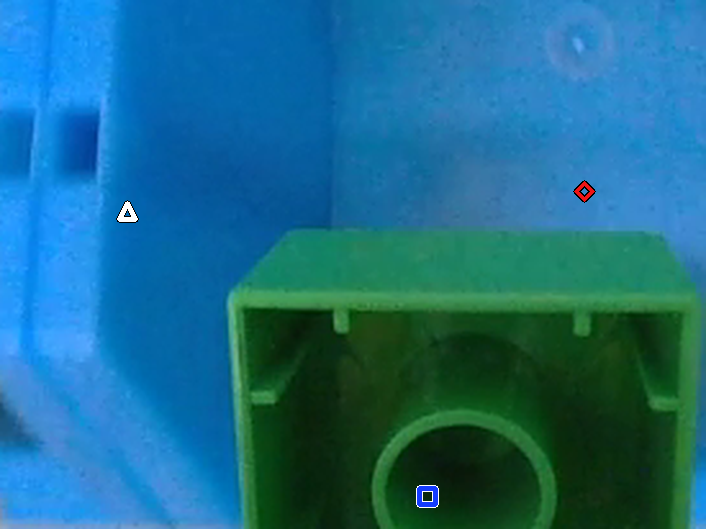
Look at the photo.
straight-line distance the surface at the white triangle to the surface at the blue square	96 millimeters.
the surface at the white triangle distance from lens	158 millimeters.
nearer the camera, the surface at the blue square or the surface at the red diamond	The surface at the blue square.
